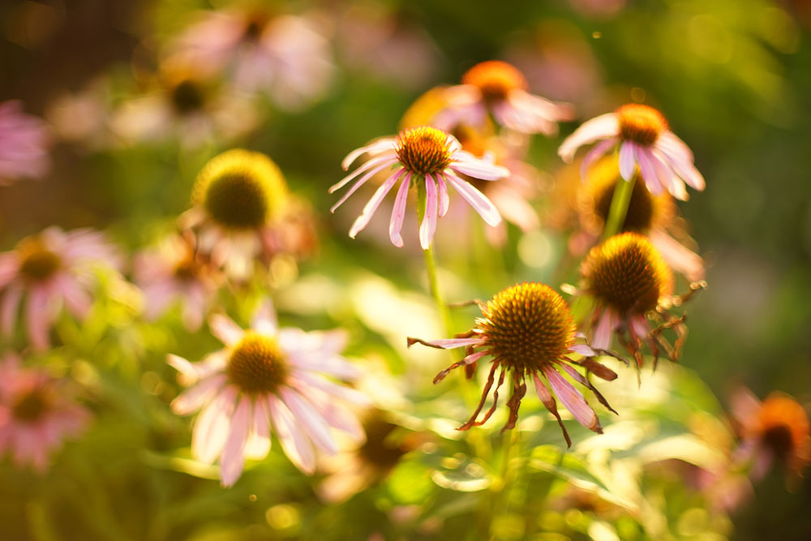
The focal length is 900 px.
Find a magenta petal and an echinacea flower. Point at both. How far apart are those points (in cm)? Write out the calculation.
Magenta petal: at (572, 400), depth ~ 29.0 cm
Echinacea flower: at (529, 352), depth ~ 29.4 cm
Gap across the image ~ 2.0 cm
Depth gap = 29.4 - 29.0 = 0.4 cm
Distance = sqrt(gap across the image**2 + depth gap**2) = sqrt(2.0**2 + 0.4**2) = 2.0 cm
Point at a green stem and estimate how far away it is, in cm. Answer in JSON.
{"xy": [619, 207], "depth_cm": 33.4}
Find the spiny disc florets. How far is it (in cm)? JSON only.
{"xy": [527, 326], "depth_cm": 29.2}
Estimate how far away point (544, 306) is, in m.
0.297
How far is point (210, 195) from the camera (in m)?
0.390
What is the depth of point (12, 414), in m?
0.385
